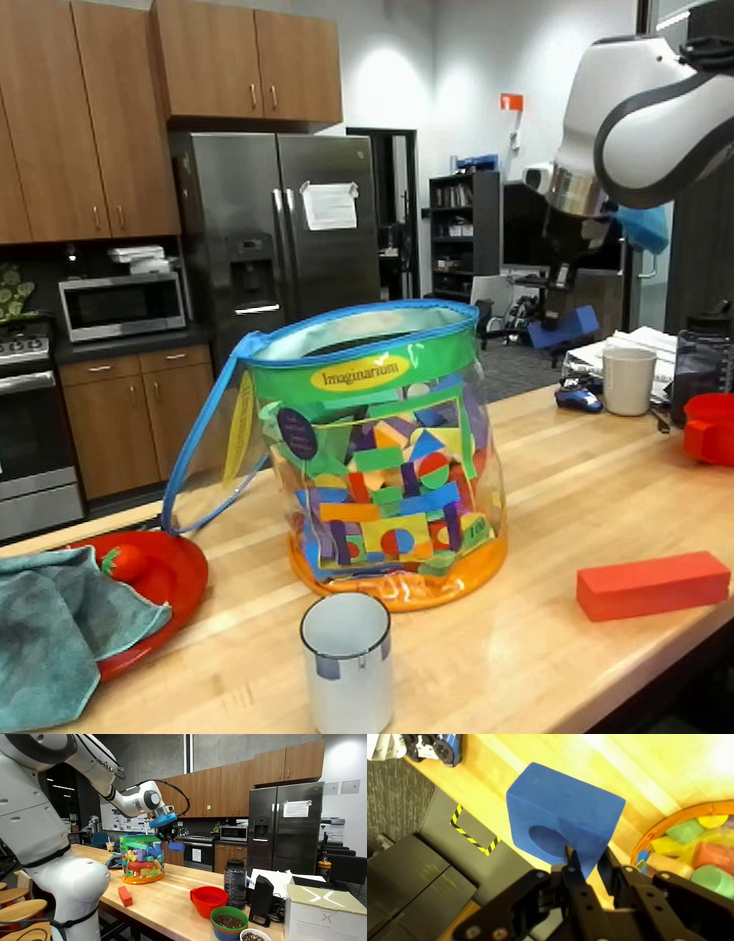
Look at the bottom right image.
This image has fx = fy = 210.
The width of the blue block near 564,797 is 7.9 cm.
